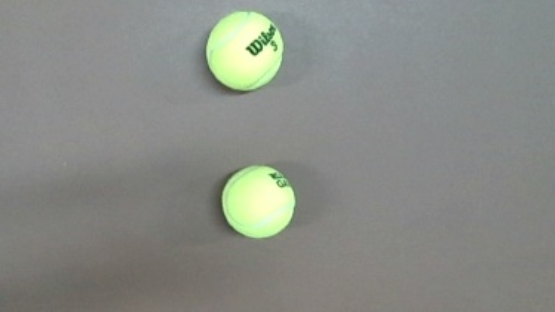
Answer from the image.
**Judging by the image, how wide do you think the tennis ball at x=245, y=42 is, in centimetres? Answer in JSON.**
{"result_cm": 6.6}

